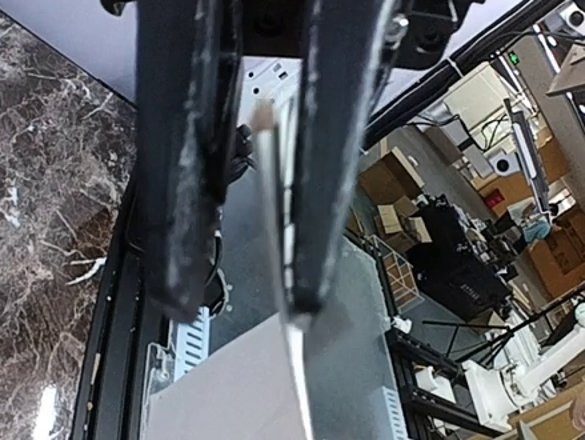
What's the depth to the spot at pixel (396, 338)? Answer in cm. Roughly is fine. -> 76
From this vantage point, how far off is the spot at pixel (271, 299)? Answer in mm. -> 583
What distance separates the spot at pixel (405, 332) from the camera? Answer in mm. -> 772
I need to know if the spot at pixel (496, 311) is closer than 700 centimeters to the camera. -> yes
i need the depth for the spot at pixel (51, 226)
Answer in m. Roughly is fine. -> 0.38
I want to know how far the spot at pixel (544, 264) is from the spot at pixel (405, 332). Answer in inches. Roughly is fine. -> 182
